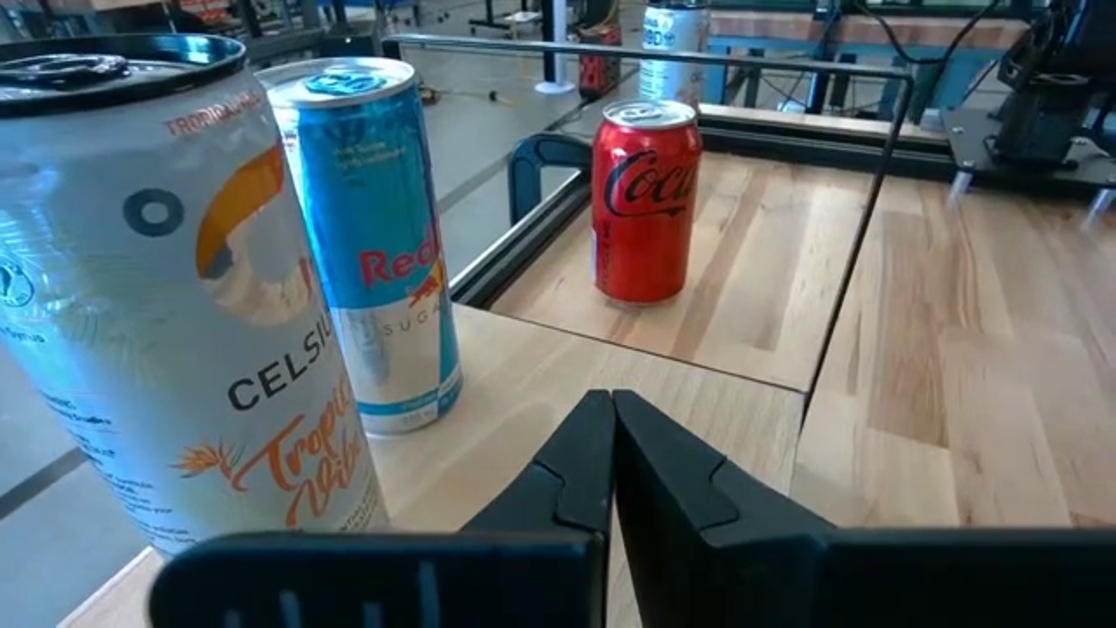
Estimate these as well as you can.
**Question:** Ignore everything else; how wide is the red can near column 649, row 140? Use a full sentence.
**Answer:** The true width of the red can near column 649, row 140 is 6.2 cm.

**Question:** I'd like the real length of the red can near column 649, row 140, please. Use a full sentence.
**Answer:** The maximum extent of the red can near column 649, row 140 is roughly 12.7 cm.

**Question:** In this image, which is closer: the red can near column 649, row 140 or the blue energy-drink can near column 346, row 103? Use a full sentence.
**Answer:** Looking at the red can near column 649, row 140 and the blue energy-drink can near column 346, row 103, the camera sits closer to the blue energy-drink can.

